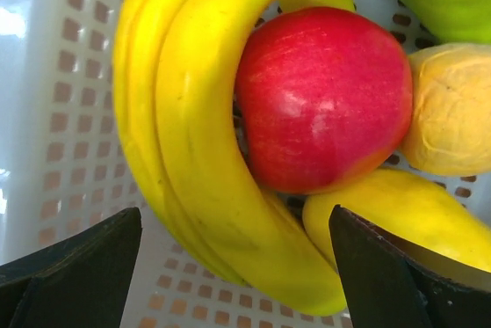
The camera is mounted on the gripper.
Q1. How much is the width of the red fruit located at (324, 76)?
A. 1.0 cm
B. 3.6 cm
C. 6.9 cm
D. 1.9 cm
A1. C

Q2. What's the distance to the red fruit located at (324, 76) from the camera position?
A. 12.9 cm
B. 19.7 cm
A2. A

